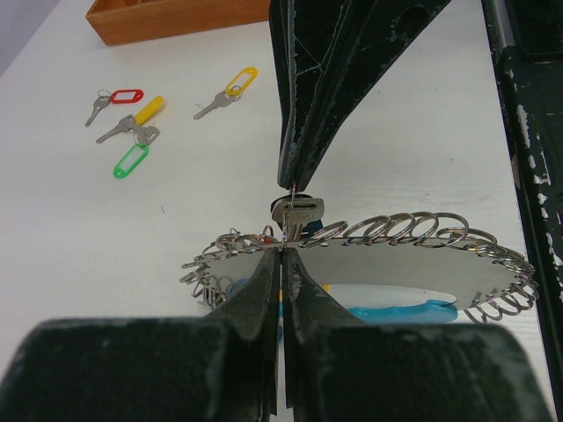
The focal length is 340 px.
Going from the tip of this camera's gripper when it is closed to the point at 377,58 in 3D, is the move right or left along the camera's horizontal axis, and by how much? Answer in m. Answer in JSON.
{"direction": "right", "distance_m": 0.028}

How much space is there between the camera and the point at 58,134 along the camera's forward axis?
43.3 cm

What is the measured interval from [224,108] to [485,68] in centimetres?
26.8

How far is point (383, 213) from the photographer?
0.911 feet

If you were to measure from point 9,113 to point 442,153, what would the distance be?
57.2 centimetres

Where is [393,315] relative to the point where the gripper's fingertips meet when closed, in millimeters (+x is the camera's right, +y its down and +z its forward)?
(71, 48, 70)

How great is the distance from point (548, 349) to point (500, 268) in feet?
0.348

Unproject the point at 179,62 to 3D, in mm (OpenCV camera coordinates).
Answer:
(-141, -194, 449)

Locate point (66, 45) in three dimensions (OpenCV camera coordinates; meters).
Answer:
(-0.357, -0.267, 0.548)

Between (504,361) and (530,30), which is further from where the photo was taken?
(530,30)

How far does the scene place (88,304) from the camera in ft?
0.981

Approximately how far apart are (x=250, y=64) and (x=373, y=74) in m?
0.346

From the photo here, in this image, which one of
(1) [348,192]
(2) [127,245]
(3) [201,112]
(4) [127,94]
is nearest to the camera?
(1) [348,192]

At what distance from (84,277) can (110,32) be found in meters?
0.367

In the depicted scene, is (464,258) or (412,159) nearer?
(464,258)

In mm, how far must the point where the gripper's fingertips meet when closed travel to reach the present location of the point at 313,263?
20

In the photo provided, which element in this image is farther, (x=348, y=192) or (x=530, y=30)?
(x=530, y=30)

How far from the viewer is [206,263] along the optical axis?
173 mm

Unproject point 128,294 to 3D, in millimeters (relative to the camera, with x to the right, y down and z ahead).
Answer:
(-136, 73, 294)

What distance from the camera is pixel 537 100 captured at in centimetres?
29.3

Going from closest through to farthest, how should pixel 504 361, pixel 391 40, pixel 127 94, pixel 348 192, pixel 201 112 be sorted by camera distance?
pixel 504 361 < pixel 391 40 < pixel 348 192 < pixel 201 112 < pixel 127 94

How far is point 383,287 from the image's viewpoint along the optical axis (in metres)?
0.245

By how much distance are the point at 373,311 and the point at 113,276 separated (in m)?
0.229

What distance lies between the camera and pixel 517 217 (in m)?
0.251

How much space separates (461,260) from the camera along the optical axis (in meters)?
0.146

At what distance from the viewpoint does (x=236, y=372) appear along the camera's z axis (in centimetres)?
4.0

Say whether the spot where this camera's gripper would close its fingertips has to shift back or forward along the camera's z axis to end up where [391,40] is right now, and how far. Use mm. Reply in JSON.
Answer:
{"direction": "back", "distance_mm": 55}
